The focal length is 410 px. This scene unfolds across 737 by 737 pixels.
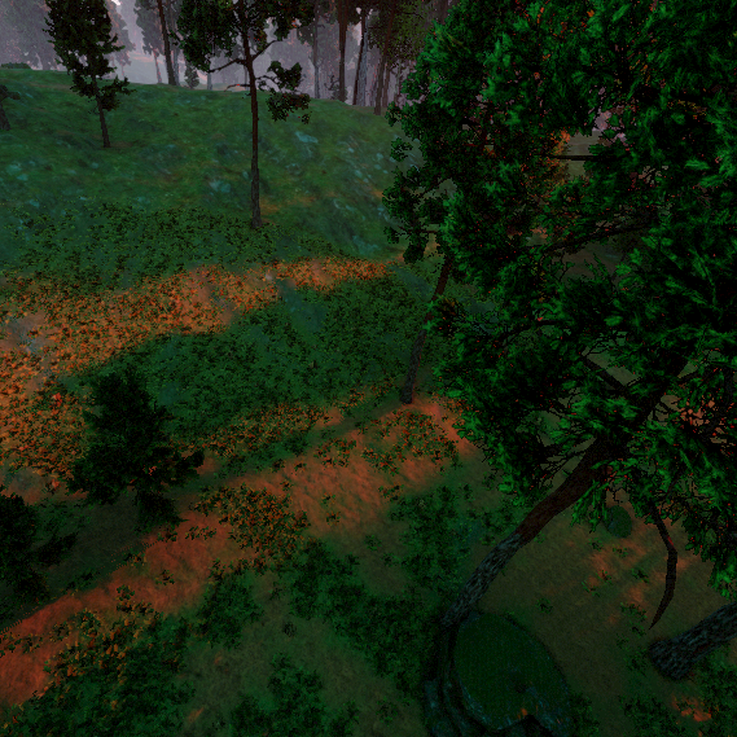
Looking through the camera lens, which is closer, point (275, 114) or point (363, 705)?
point (363, 705)

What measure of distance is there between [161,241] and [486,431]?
1334 inches

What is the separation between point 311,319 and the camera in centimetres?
3188

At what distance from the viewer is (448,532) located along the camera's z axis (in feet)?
70.7

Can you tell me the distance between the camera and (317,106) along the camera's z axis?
52342 millimetres

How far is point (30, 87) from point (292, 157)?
86.4 ft

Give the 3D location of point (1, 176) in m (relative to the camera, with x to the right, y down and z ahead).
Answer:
(-27.04, -14.06, 30.32)

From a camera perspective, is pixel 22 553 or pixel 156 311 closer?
pixel 22 553

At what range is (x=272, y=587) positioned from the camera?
18.4m

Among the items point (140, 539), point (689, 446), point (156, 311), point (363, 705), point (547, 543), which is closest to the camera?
point (689, 446)

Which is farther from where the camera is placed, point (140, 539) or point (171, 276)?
point (171, 276)

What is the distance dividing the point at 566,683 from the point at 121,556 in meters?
20.0

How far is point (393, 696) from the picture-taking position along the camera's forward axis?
1595 centimetres

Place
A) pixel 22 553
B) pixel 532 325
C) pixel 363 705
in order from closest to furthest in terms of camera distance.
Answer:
pixel 532 325, pixel 22 553, pixel 363 705

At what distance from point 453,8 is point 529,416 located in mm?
22880

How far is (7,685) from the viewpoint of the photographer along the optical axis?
13425 millimetres

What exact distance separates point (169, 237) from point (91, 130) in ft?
56.6

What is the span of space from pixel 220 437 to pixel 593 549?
2167 cm

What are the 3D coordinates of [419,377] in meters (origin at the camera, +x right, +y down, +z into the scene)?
(3.62, 0.72, 30.14)

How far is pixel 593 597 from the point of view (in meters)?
20.2

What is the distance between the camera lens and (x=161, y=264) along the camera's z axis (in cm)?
3122

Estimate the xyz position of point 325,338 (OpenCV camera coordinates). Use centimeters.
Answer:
(-322, -215, 3081)

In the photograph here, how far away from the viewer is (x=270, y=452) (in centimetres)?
2417
